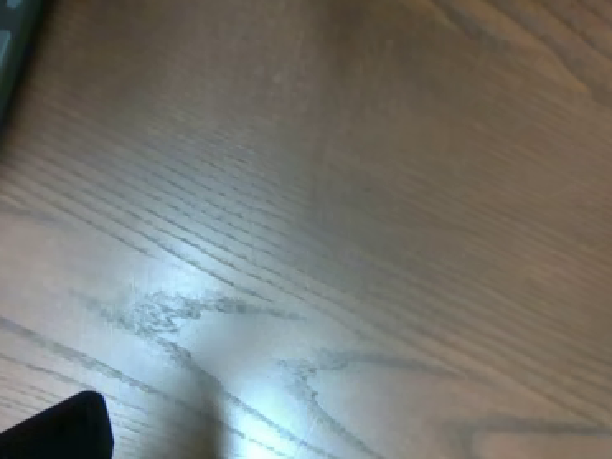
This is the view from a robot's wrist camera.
camera range to the spot at column 211, row 106: 28.6 centimeters
camera range to the spot at column 357, row 182: 29.6 centimeters
camera range to the spot at column 470, row 134: 29.0 centimeters
camera range to the spot at column 388, row 42: 28.0 centimeters
camera range to the spot at column 96, row 388: 31.9 centimeters
camera range to the spot at column 447, row 113: 28.8 centimeters
